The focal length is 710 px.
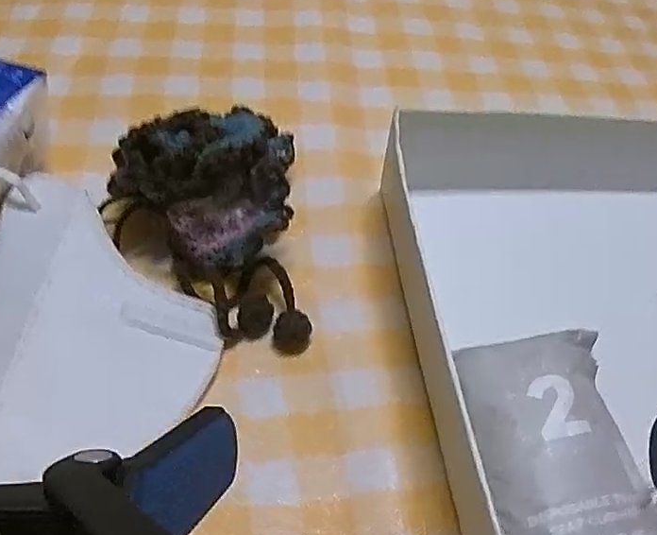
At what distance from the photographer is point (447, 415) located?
0.252 m

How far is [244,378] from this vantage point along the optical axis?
290 millimetres

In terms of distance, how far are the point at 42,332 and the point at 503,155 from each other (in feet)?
0.794

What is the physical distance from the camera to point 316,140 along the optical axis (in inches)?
15.12

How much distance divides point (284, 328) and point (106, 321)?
0.249 feet

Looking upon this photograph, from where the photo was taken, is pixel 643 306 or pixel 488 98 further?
pixel 488 98

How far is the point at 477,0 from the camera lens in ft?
1.630

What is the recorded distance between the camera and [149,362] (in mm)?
282

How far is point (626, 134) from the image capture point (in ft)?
1.179

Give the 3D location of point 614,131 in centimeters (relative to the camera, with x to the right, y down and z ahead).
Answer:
(15.5, -7.4, 35.7)

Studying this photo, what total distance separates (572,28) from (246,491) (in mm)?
417

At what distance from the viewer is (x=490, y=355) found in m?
0.281

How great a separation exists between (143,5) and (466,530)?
38.2 cm

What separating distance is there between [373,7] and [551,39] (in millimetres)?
133

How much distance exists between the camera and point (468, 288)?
1.072ft

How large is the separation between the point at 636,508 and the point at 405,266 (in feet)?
0.465

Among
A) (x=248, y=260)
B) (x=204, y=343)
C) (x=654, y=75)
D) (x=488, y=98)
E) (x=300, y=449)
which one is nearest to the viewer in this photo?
(x=300, y=449)

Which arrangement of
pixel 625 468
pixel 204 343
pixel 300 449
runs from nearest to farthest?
1. pixel 625 468
2. pixel 300 449
3. pixel 204 343

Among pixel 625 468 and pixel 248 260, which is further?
pixel 248 260

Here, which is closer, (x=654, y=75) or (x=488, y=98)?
(x=488, y=98)

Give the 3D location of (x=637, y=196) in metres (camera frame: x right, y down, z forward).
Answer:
(0.179, -0.041, 0.381)

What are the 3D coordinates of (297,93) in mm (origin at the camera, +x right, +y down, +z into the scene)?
(-19, -101, 405)

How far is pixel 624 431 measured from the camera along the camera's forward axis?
0.277 metres
